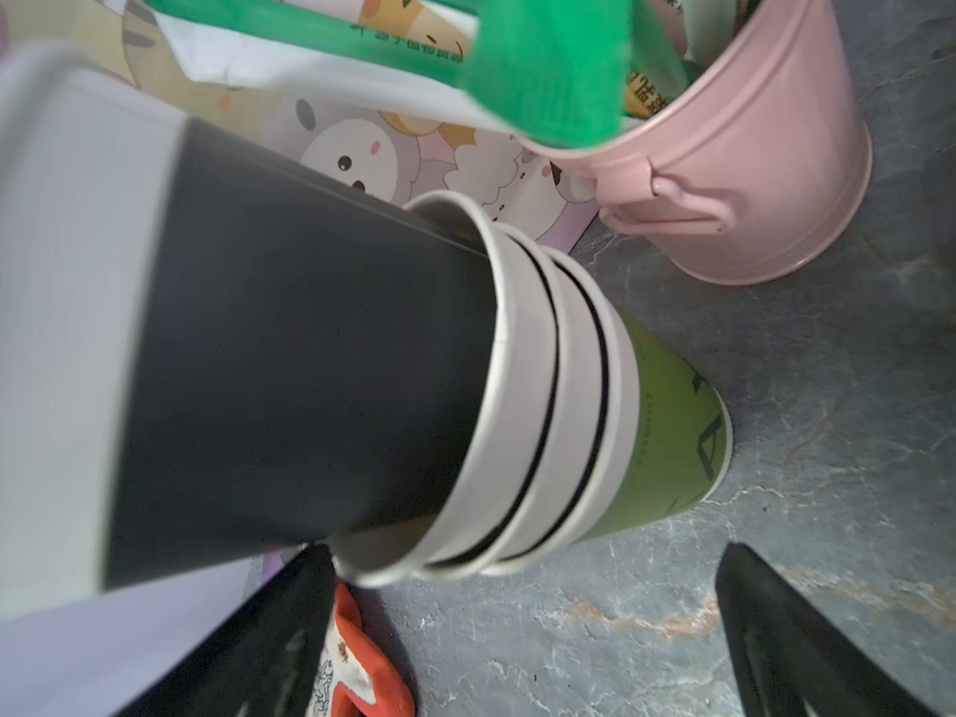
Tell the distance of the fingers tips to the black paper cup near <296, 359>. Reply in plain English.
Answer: Looks like 6.4 cm.
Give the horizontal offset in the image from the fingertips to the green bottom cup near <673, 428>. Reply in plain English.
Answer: Looks like 4.4 cm right.
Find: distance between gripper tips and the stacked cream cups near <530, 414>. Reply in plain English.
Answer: That's about 3.6 cm.
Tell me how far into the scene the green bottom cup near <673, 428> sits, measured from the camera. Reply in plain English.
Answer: Around 13.1 cm.
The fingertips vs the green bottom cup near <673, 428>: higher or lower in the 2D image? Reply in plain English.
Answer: In the 2D image, the fingertips appear lower than the green bottom cup near <673, 428>.
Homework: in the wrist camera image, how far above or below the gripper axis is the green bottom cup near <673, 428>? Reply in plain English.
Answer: Estimate: 0.3 cm up.
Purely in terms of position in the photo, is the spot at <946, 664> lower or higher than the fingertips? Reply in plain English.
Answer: The spot at <946, 664> is lower in the photo.
